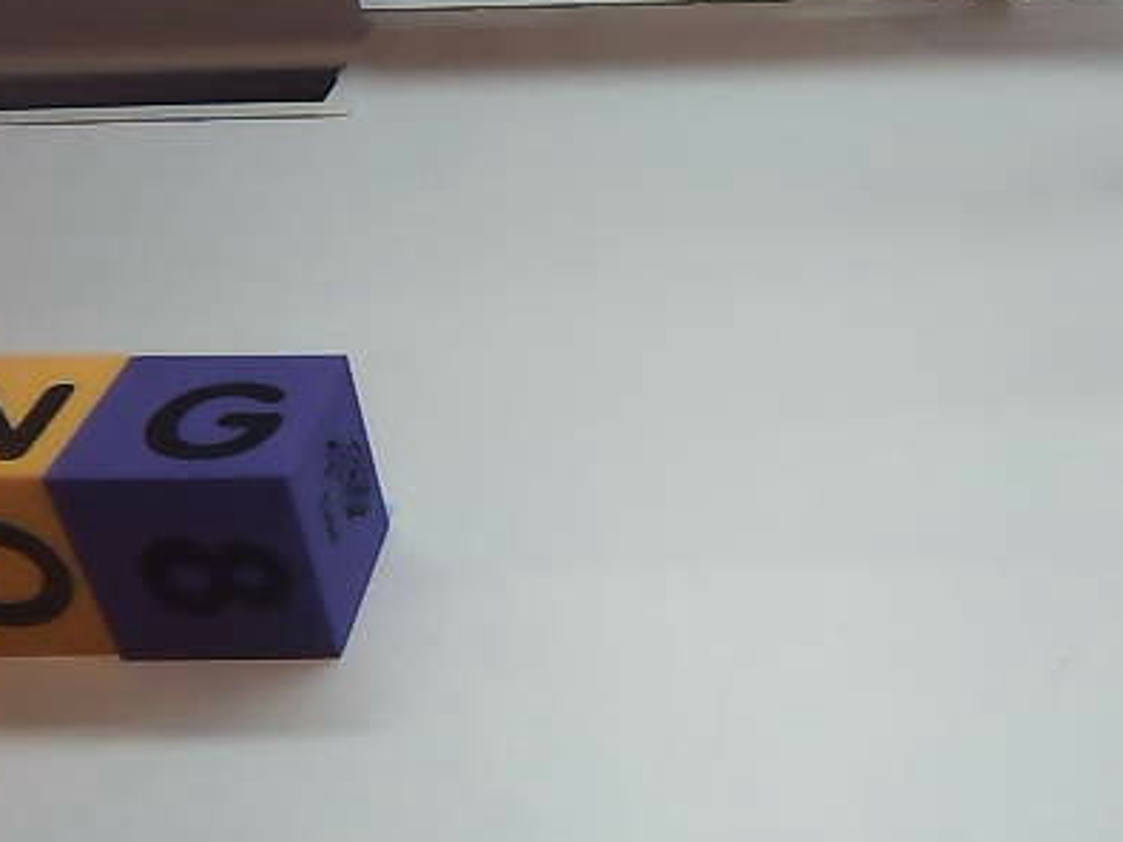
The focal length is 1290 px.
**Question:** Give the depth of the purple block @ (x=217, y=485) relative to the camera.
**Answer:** 267 millimeters

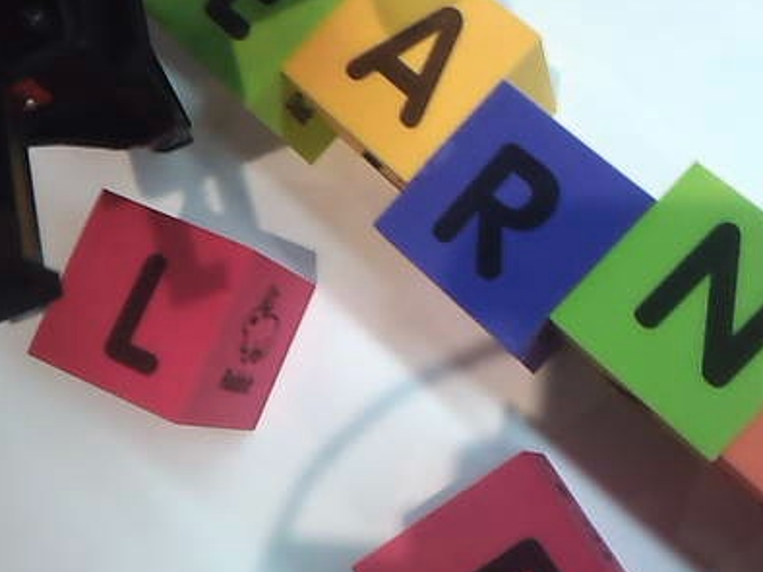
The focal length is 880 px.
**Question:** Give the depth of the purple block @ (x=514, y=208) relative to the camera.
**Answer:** 217 millimeters

